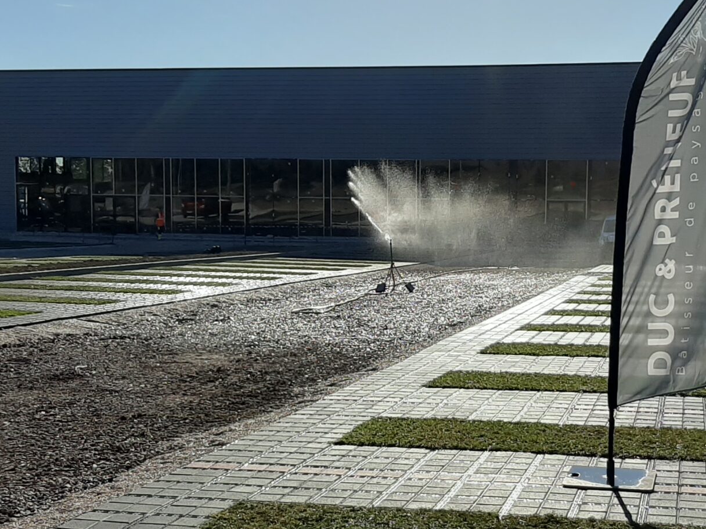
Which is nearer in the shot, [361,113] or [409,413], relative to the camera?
[409,413]

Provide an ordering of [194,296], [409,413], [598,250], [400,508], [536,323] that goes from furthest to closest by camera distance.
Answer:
1. [598,250]
2. [194,296]
3. [536,323]
4. [409,413]
5. [400,508]

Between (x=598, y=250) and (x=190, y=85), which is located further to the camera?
(x=190, y=85)

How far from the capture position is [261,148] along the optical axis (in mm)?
47386

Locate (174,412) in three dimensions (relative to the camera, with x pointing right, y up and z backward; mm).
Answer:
(-1636, -1373, -10040)

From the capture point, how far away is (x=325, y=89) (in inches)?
1830

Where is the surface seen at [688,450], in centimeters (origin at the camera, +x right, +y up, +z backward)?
(256, -142, -796)

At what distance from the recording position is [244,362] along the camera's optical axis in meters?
13.0

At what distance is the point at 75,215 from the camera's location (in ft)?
166

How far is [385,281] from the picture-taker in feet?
85.6

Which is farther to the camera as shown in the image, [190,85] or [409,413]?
[190,85]

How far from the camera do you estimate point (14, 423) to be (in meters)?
9.64

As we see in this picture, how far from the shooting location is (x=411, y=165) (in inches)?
1802

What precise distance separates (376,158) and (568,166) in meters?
8.20

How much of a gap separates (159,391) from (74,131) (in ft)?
135

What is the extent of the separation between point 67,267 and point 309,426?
70.7 ft

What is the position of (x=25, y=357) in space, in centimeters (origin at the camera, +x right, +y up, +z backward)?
(-397, -114, -1343)

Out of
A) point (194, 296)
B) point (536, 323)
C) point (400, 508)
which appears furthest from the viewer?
point (194, 296)

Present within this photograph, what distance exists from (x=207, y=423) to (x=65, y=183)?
43.1 m

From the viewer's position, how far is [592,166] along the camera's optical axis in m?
42.9

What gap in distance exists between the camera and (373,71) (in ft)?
150

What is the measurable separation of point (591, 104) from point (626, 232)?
3762cm

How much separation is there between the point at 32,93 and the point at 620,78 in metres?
26.6
